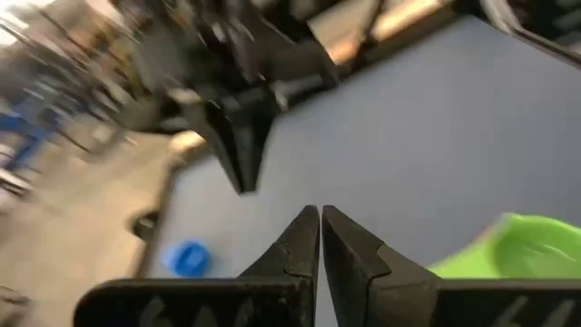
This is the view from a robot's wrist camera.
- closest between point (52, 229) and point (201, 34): point (201, 34)
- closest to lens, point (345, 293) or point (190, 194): point (345, 293)
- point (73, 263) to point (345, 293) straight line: 3321 mm
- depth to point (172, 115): 266 mm
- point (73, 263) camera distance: 2600 mm
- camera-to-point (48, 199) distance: 4112 mm
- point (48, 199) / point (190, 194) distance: 4772 mm
